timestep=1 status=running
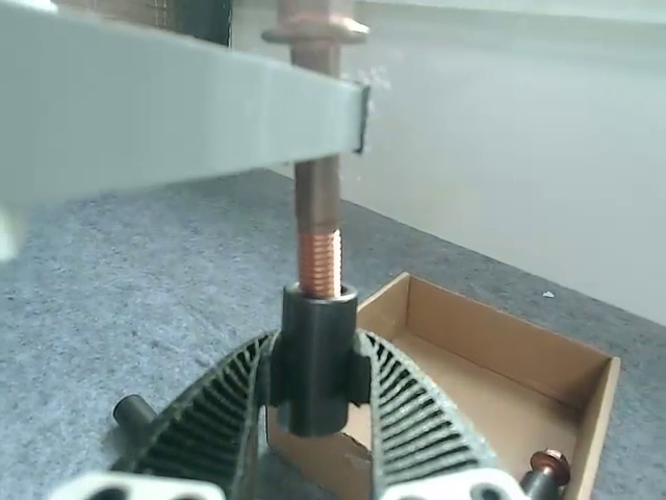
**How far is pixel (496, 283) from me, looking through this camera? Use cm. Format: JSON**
{"result_cm": 46.1}

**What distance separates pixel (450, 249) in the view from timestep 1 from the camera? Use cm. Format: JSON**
{"result_cm": 52.3}

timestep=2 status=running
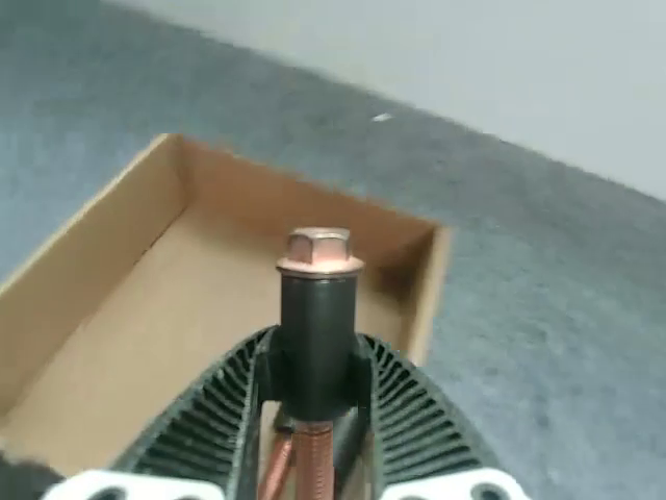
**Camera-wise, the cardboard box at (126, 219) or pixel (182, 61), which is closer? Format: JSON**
{"result": "cardboard box at (126, 219)"}

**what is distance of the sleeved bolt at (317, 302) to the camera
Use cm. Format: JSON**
{"result_cm": 10.7}

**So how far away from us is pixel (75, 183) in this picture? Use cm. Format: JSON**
{"result_cm": 29.3}

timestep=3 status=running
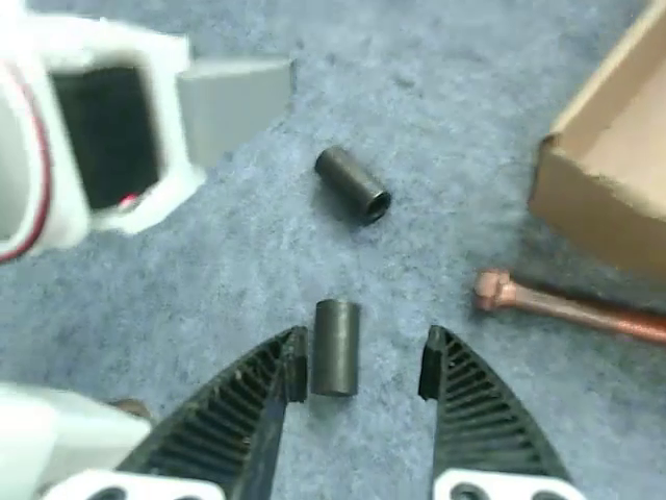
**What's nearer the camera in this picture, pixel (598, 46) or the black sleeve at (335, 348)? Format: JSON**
{"result": "black sleeve at (335, 348)"}

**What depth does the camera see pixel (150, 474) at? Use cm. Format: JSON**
{"result_cm": 7.6}

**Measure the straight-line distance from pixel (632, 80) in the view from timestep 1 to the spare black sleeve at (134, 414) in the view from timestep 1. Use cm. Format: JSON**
{"result_cm": 43.5}

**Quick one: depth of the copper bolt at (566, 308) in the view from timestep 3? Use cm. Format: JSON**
{"result_cm": 16.3}

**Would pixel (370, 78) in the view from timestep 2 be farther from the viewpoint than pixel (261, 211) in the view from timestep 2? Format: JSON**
{"result": true}

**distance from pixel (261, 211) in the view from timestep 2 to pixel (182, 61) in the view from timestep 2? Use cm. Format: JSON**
{"result_cm": 21.7}

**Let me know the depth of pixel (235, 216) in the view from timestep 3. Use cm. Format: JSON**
{"result_cm": 21.8}

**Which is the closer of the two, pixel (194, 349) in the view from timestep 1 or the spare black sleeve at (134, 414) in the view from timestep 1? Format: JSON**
{"result": "spare black sleeve at (134, 414) in the view from timestep 1"}

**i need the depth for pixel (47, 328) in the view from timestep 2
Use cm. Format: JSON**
{"result_cm": 19.5}

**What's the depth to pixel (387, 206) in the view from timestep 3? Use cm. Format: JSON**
{"result_cm": 19.9}

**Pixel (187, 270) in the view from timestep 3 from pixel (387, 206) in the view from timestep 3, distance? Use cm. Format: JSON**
{"result_cm": 9.4}

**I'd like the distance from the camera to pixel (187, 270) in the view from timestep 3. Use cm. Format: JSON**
{"result_cm": 21.2}

